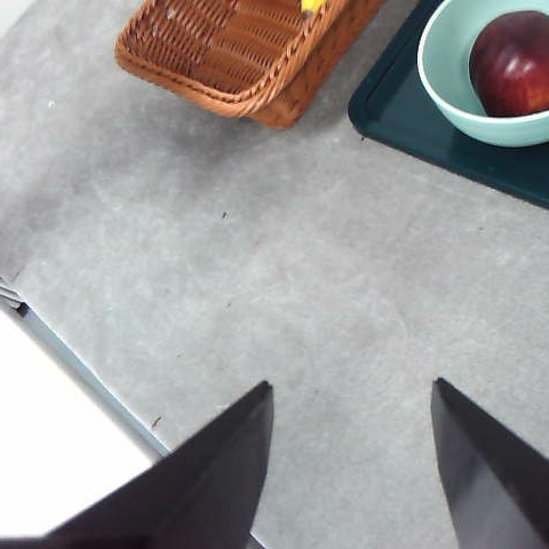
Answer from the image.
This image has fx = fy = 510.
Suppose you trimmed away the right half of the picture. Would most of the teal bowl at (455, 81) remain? no
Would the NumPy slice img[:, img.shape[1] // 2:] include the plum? yes
